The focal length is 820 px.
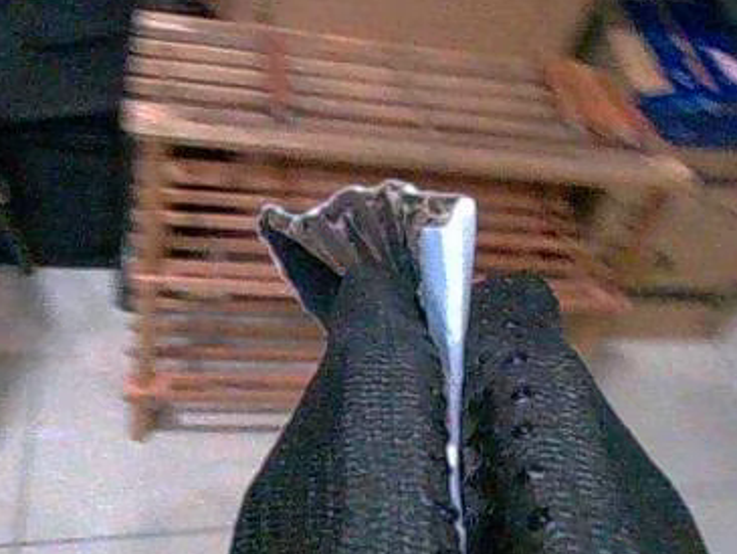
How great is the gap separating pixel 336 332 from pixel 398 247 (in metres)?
0.018

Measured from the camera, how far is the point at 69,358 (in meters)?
1.075

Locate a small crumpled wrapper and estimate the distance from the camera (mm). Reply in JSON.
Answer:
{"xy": [376, 229], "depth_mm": 97}

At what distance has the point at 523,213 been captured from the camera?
1115 millimetres

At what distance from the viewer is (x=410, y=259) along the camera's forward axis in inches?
3.51

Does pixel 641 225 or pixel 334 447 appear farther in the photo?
pixel 641 225

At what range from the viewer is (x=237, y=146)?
2.537ft

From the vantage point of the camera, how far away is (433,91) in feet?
2.936

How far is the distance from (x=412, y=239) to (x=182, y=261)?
32.21 inches

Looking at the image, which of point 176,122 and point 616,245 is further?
point 616,245

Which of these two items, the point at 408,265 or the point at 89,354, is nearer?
the point at 408,265

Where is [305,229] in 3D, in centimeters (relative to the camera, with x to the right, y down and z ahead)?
(-0.8, -0.6, 10.7)

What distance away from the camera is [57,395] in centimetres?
103.1

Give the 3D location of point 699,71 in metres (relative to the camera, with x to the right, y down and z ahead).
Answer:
(0.454, -0.282, 1.099)

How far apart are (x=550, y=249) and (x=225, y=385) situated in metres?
0.447

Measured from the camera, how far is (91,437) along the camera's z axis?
0.994m

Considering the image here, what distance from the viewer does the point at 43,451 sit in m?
0.970
